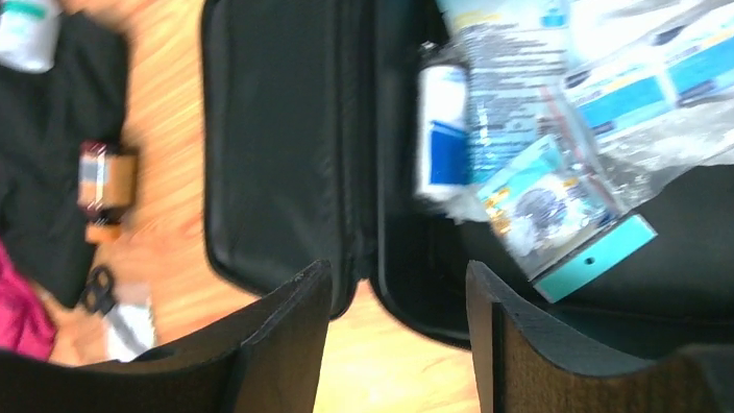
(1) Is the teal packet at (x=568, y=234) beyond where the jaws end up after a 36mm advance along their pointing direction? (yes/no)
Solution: Yes
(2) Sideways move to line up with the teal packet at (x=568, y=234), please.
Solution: Right: 99mm
